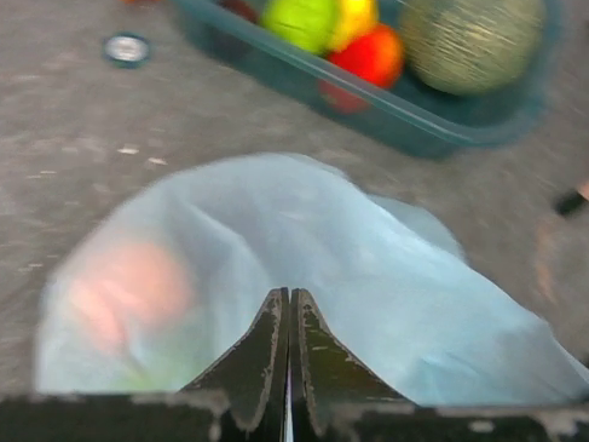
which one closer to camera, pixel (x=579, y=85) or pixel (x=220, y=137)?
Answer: pixel (x=220, y=137)
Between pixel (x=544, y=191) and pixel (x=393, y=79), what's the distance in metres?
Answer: 0.185 m
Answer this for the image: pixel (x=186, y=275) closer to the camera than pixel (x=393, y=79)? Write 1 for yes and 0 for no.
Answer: 1
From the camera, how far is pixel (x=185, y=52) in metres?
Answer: 0.487 m
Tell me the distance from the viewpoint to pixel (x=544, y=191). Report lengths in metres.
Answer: 0.512 m
